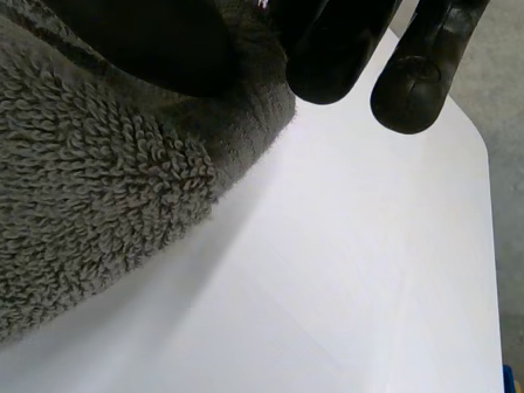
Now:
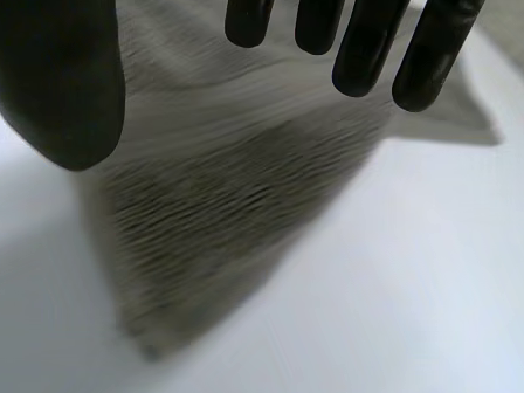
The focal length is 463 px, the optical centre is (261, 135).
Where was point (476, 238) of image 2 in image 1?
[278, 147]
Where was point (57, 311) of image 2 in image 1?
out of view
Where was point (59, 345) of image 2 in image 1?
out of view
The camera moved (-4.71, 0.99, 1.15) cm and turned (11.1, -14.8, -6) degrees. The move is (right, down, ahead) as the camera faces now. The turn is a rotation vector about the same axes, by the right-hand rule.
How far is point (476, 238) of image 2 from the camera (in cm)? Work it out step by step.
Same point in image 1: (278, 147)
Lens distortion: small
Without the rotation = (278, 147) rotated by (-11.1, 14.8, 6) degrees = (397, 250)
Shift in x = 397 - 476 = -79 px
Pixels from centre = 397 - 261 = 136 px
Depth = (focal length * move right - pixels from centre * move ahead) / shift = (463 * (-4.71) - 136 * 1.15) / (-79) = (-2180.73 - 156.4) / (-79) = -2337.13 / (-79) = 29.6 cm
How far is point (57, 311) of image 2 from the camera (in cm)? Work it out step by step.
Same point in image 1: out of view, so can't triangulate
Depth ~ 13.9 cm
